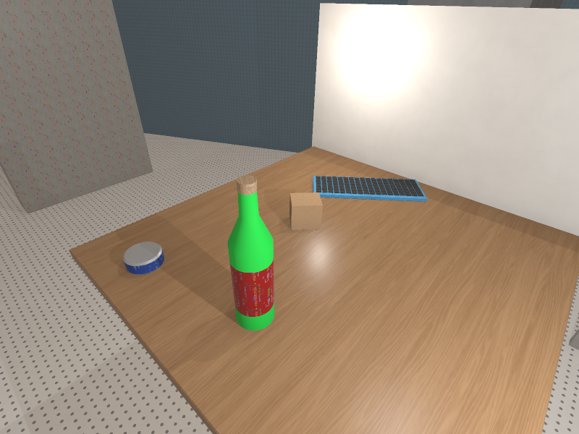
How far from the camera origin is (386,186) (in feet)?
3.485

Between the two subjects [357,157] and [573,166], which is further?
[357,157]

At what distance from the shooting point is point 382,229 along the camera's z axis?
35.07 inches

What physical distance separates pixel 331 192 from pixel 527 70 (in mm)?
591

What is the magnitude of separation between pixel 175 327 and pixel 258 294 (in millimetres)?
190

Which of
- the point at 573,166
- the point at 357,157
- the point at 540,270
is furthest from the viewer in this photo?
the point at 357,157

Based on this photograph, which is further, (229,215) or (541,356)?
(229,215)

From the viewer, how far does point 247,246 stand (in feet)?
1.656

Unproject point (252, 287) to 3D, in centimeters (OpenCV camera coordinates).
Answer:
(-6.2, 12.0, 54.7)

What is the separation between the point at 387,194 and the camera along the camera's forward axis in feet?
3.373

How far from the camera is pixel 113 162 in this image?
2434 mm

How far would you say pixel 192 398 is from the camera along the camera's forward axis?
505mm

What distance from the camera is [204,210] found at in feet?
3.133

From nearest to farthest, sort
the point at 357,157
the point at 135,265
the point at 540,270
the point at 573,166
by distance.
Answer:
the point at 135,265, the point at 540,270, the point at 573,166, the point at 357,157

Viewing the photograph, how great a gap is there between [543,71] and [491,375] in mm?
732

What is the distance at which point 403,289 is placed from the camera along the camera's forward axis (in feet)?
2.314

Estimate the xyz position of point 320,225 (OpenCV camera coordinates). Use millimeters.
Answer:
(84, 23, 878)

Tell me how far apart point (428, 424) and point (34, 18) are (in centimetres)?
254.5

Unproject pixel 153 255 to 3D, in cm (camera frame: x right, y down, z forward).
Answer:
(-30.9, 8.8, 73.2)

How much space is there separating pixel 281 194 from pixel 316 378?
0.613 meters

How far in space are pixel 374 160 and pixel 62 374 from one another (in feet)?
4.761

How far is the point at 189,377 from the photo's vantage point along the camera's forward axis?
1.752ft
